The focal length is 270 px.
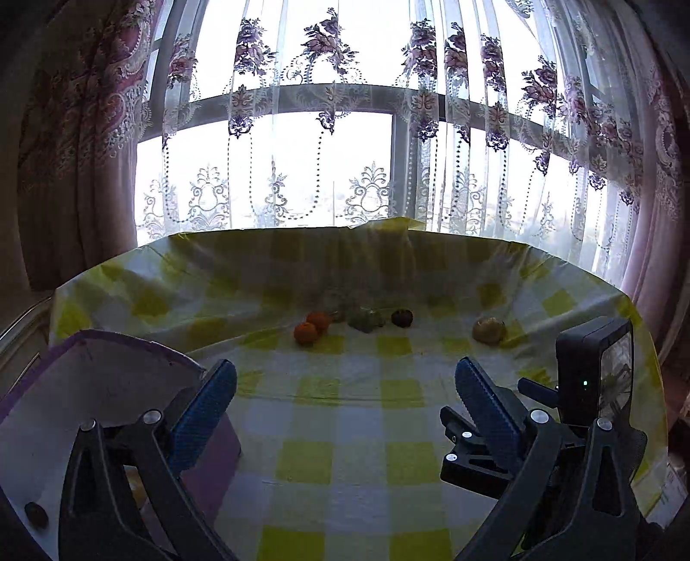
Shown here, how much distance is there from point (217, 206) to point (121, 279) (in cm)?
29.6

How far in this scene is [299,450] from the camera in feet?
0.818

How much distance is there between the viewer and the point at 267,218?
560 millimetres

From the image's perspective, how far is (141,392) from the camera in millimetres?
243

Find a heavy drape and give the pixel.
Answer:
(64, 152)

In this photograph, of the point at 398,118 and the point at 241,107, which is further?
the point at 398,118

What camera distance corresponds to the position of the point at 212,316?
421 mm

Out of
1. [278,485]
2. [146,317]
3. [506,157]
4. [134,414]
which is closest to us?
[278,485]

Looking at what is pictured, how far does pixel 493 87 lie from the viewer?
17.08 inches

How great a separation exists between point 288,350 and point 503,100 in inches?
28.83

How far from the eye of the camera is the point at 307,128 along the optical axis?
19.20 inches

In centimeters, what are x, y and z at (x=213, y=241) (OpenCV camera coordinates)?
(-27.5, -9.4, 49.5)

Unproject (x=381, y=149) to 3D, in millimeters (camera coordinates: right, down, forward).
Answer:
(88, -346, 603)

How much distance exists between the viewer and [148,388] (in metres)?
0.238

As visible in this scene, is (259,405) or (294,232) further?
(294,232)

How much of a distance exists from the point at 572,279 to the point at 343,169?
0.558 m

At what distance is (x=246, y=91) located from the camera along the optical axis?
44.7 cm

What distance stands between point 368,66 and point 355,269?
1.686 feet

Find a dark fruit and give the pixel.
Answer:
(36, 513)
